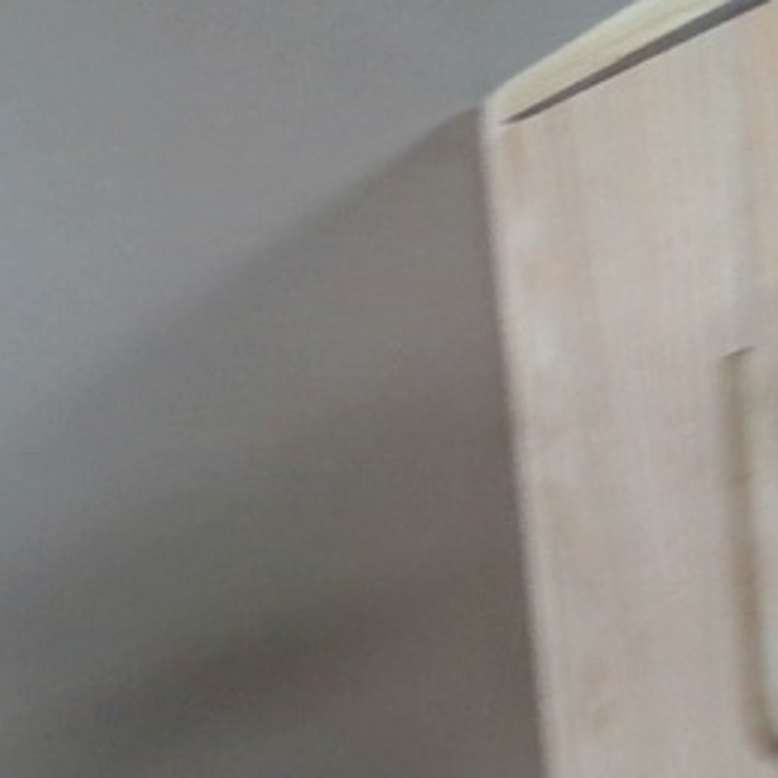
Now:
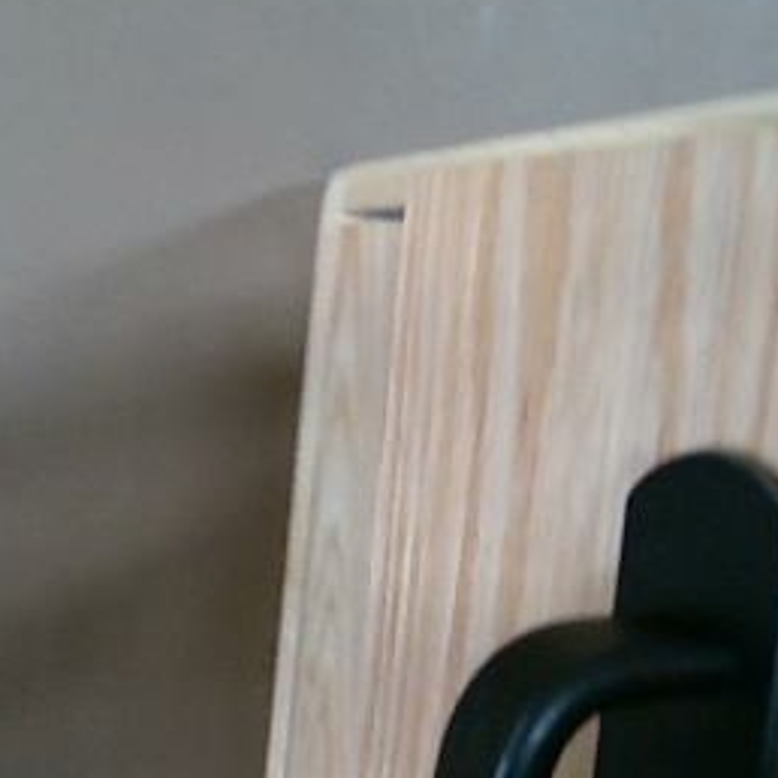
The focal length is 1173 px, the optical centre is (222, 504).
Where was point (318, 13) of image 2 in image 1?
out of view
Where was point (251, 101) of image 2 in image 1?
[410, 55]
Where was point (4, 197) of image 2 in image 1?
[238, 168]
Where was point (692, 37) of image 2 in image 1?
out of view
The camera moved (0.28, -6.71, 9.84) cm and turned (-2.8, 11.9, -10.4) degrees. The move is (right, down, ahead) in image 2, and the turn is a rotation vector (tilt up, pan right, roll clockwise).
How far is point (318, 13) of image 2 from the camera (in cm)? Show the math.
In image 1: out of view, so can't triangulate
Estimated depth ≈ 36.1 cm
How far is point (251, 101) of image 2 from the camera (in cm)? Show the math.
In image 1: (410, 55)
Lens distortion: small
Without the rotation = (410, 55) rotated by (2.8, -11.9, 10.4) degrees = (250, 17)
Disparity in y = 17 - 101 = -84 px
Pixels from centre = 17 - 504 = -487 px
Depth = (focal length · move down - pixels from centre · move ahead) / disparity = (1173 · (-6.71) - (-487) · 9.84) / (-84) = (-7870.83 - (-4792.08)) / (-84) = -3078.75 / (-84) = 36.7 cm
